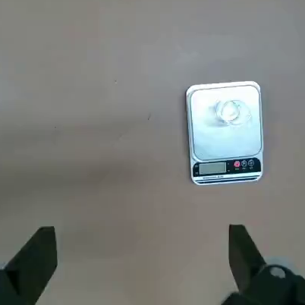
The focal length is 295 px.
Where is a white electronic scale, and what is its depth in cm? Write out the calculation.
Location: (224, 133)
Endpoints: (222, 82), (229, 183)
Apparent size = sqrt((229 - 222)^2 + (183 - 82)^2) = 101 px
Real size: about 20.6 cm
Distance = focal length * real size / apparent size = 295 * 20.6 / 101 = 60.2 cm
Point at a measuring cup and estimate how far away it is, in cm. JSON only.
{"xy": [228, 111], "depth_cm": 56.7}
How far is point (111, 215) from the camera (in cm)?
62.2
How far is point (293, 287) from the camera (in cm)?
8.9
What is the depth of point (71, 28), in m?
0.577
